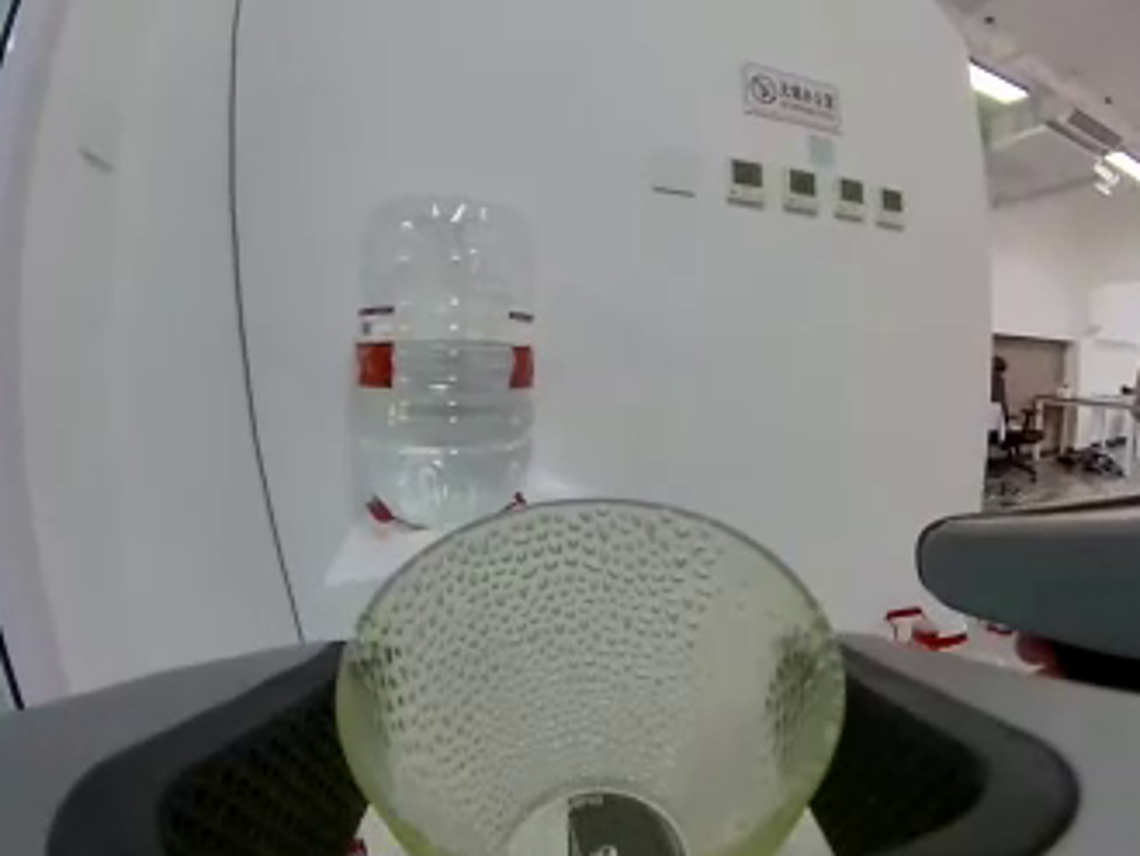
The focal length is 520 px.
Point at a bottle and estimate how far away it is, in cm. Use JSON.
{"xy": [448, 272], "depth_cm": 64.9}
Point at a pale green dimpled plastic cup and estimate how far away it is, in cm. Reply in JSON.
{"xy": [563, 653], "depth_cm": 9.8}
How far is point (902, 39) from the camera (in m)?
1.147
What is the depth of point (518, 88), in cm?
89.2
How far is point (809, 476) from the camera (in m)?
1.088
